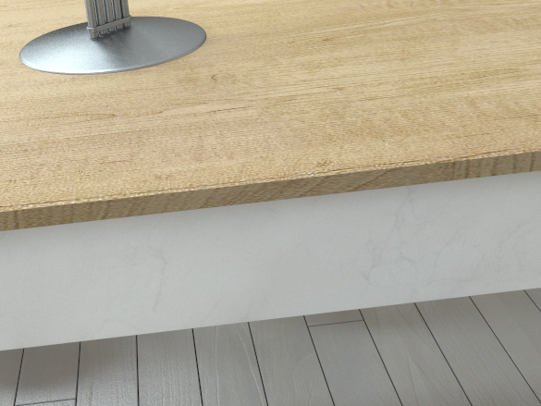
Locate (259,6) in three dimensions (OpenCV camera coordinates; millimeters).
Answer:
(-18, -304, 1289)

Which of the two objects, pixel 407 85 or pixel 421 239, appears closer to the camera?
pixel 421 239

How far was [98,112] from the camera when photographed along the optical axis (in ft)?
3.02

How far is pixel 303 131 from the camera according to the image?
0.84 metres

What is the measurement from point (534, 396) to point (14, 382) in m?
1.08

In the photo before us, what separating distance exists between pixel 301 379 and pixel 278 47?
85 cm

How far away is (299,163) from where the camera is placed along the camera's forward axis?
77cm

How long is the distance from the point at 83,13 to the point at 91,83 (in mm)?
360

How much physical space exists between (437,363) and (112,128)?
3.62 feet

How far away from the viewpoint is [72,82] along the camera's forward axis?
3.33ft

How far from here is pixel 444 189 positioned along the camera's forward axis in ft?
2.73

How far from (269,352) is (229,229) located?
1.03 meters

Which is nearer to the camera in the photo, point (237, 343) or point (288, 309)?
point (288, 309)

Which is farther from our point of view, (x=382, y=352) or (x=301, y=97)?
(x=382, y=352)

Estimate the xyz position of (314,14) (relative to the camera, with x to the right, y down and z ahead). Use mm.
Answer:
(64, -278, 1231)

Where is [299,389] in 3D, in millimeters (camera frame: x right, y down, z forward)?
(59, 385, 1689)

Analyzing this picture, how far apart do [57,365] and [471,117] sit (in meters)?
1.23

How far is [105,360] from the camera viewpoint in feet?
5.88

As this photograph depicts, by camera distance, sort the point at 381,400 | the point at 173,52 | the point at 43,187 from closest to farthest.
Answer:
1. the point at 43,187
2. the point at 173,52
3. the point at 381,400

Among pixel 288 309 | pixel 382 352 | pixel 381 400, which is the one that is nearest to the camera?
pixel 288 309

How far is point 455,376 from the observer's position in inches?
67.8

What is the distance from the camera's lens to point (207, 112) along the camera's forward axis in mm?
902

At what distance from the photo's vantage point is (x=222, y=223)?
81 centimetres
